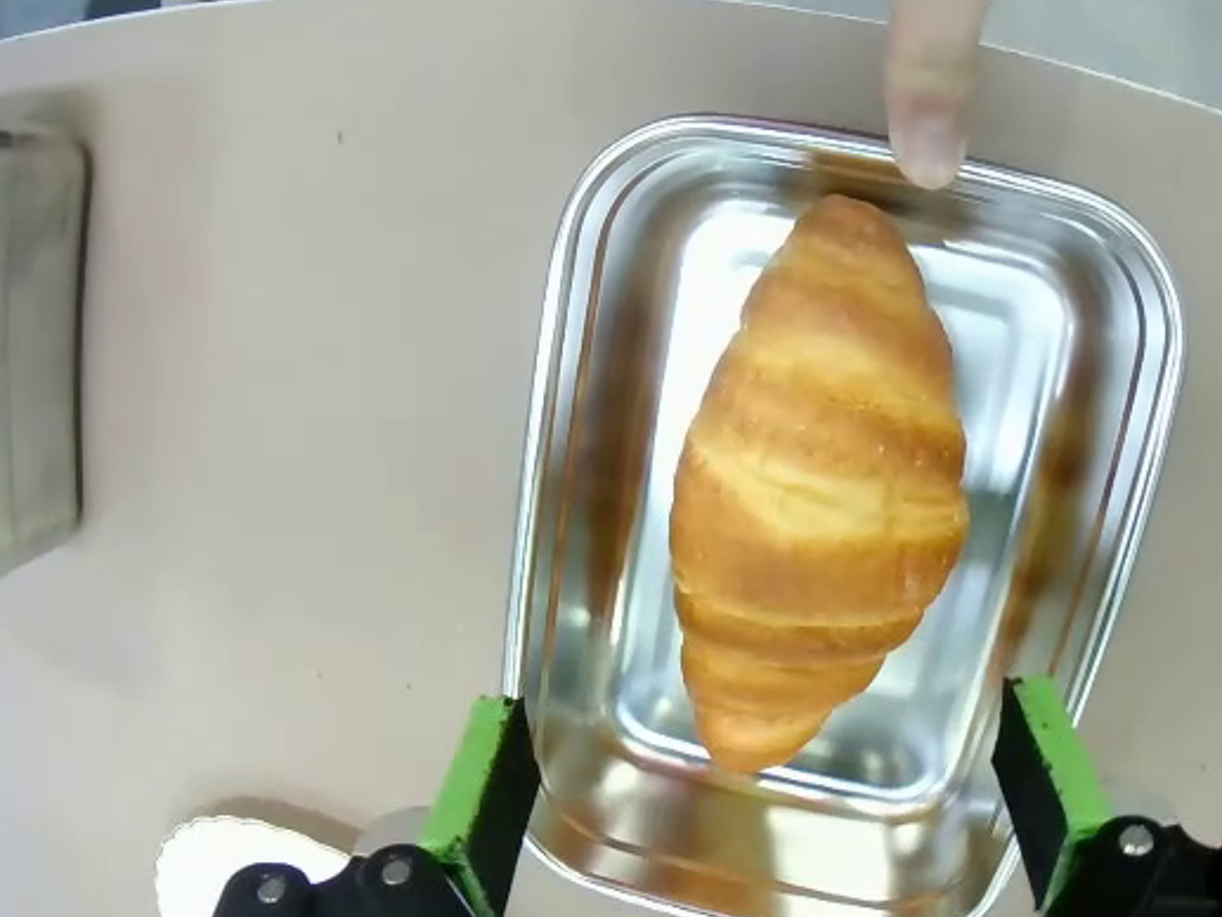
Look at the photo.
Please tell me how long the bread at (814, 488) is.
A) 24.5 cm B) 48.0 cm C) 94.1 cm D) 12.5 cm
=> D
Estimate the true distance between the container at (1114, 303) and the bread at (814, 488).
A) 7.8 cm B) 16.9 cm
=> A
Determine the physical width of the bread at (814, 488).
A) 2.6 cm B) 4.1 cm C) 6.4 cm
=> C
